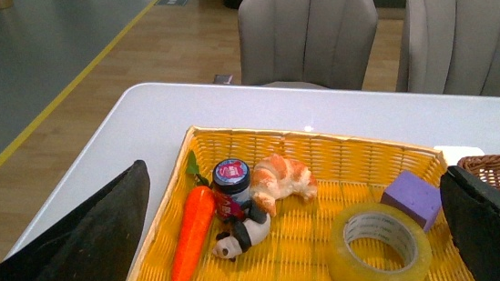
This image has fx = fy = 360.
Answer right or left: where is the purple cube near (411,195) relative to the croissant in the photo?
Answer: Right
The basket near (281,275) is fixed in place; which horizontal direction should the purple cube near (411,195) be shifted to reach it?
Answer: Left
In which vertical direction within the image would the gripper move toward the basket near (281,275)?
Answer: Down
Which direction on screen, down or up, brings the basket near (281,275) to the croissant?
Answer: Up
